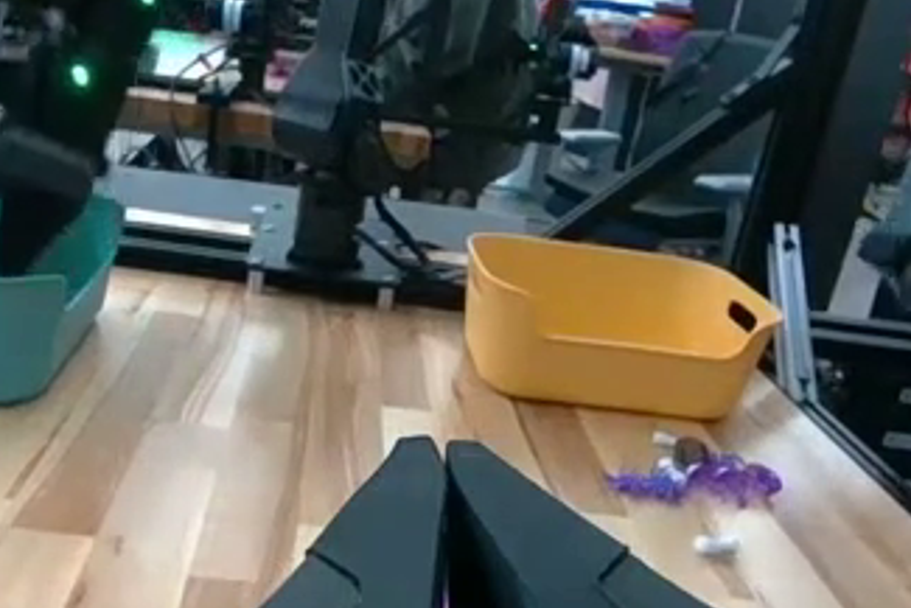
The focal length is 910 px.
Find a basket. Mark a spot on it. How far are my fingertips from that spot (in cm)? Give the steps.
Where the fingertips would meet: pixel (451, 488), depth: about 11.0 cm
Basket: pixel (676, 360), depth: about 60.1 cm
Ahead = object depth - fingertip depth = 60.1 - 11.0 = 49.1 cm
Right of the fingertips: about 19.5 cm
Down from the fingertips: about 0.1 cm
Straight-line distance = sqrt(ahead^2 + right^2 + down^2) = sqrt(49.1^2 + 19.5^2 + 0.1^2) = 52.8 cm
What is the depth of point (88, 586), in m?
0.378
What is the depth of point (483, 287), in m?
0.616
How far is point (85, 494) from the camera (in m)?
0.442
